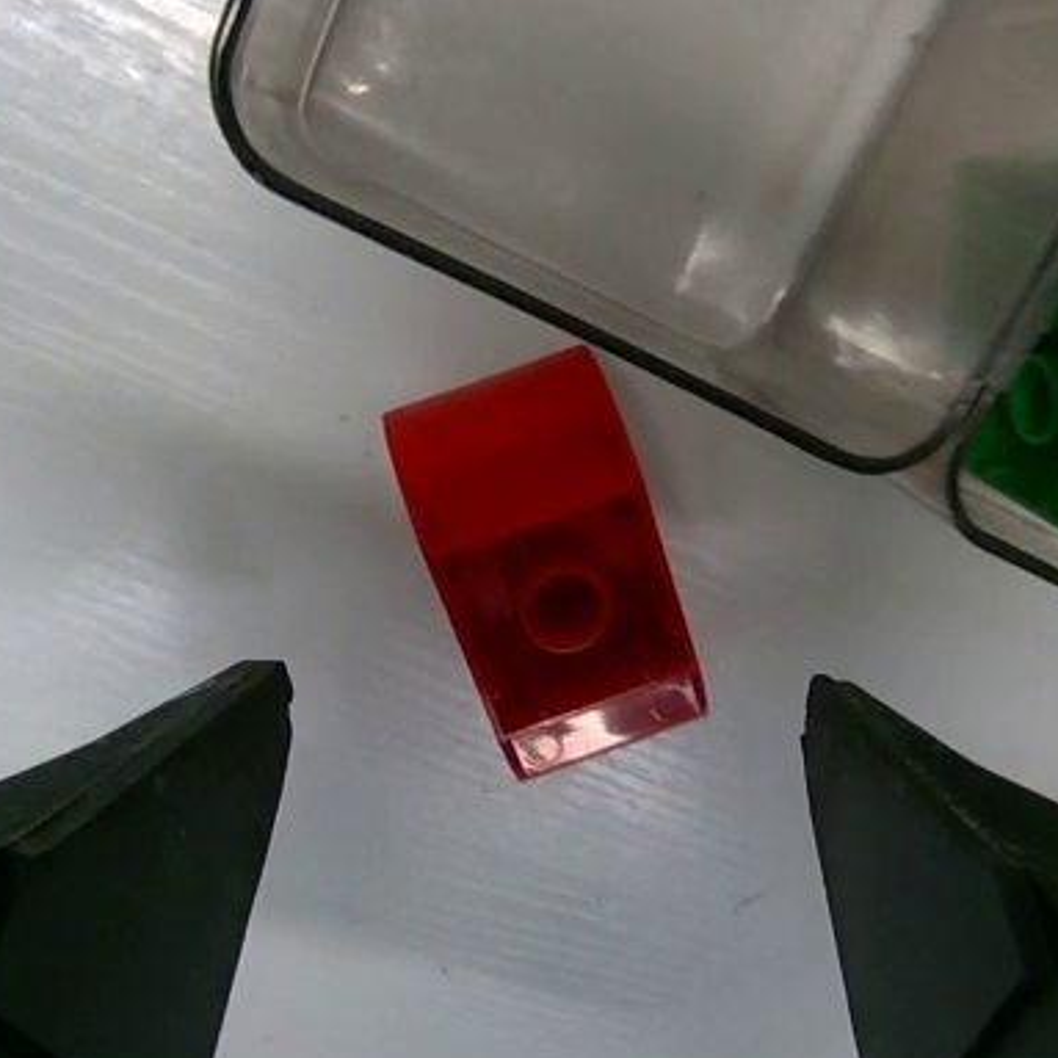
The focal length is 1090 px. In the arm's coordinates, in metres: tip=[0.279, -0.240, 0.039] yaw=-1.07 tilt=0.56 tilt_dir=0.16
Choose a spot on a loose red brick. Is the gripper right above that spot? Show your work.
Loose red brick: pixel (542, 567)
Going straight down, the gripper lands at: (530, 673)
Error right in the image ≈ 0.002 m
Error up in the image ≈ 0.016 m
Image right, in the arm's axes = (cos(yaw), sin(yaw)) = (cos(-1.07), sin(-1.07)) = (0.480, -0.877)
Image up, in the arm's axes = (-sin(yaw), cos(yaw)) = (0.877, 0.480)
Move = error right × image right + error up × image up = 0.002 × (0.480, -0.877) + 0.016 × (0.877, 0.480) = (0.015, 0.006) m
Goal = tip + move = (0.279, -0.240) + (0.015, 0.006) = (0.294, -0.234) m
Length of the move = √(0.015² + 0.006²) = 0.016 m
Lined up (within 0.02 m)? 0.016 < 0.02, so yes
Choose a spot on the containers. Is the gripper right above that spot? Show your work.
Containers: pixel (584, 125)
Going straight down, the gripper lands at: (530, 673)
Error right in the image ≈ 0.011 m
Error up in the image ≈ 0.075 m
Image right, in the arm's axes = (cos(yaw), sin(yaw)) = (cos(-1.07), sin(-1.07)) = (0.480, -0.877)
Image up, in the arm's axes = (-sin(yaw), cos(yaw)) = (0.877, 0.480)
Move = error right × image right + error up × image up = 0.011 × (0.480, -0.877) + 0.075 × (0.877, 0.480) = (0.071, 0.026) m
Goal = tip + move = (0.279, -0.240) + (0.071, 0.026) = (0.350, -0.214) m
Length of the move = √(0.071² + 0.026²) = 0.076 m
Lined up (within 0.02 m)? 0.076 ≥ 0.02, so no
